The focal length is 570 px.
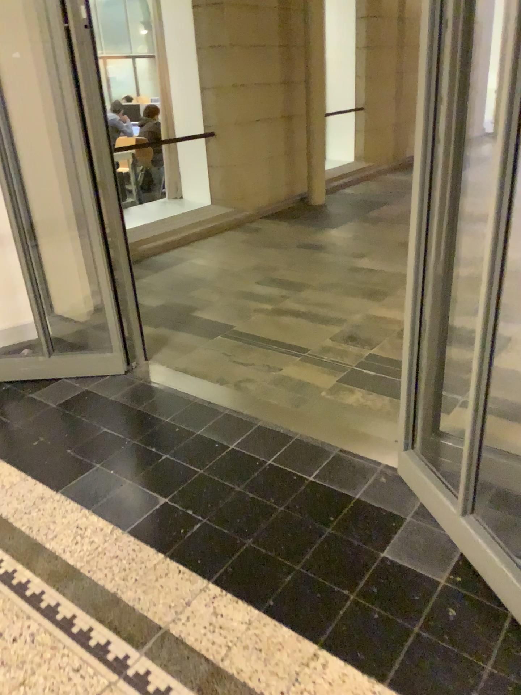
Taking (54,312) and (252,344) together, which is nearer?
(252,344)

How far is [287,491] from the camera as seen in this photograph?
220cm

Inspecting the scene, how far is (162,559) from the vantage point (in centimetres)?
192

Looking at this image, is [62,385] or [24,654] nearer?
[24,654]

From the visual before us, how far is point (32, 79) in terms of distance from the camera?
340 centimetres

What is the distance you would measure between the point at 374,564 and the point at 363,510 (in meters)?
0.25

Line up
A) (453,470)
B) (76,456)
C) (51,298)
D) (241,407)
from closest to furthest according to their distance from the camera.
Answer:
(453,470)
(76,456)
(241,407)
(51,298)

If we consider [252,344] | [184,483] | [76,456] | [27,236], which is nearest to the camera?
[184,483]

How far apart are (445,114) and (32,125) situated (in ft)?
8.72

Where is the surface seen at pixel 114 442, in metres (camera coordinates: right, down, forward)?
(-0.65, 0.46, 2.57)

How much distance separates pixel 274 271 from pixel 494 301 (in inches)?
128

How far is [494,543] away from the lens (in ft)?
5.58

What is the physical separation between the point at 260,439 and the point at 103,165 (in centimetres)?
155

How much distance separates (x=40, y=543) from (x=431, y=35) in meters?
2.10

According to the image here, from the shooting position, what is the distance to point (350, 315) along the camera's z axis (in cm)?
373

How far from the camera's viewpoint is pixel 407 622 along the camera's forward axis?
1.64 m

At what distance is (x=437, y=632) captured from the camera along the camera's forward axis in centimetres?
161

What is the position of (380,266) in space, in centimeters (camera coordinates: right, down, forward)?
(96, -59, 457)

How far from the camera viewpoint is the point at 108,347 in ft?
10.3

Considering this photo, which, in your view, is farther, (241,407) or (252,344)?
(252,344)

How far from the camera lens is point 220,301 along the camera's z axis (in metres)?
4.13

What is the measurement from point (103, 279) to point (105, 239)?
0.22m

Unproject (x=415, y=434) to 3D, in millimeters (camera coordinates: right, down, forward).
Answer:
(627, 380, 2303)
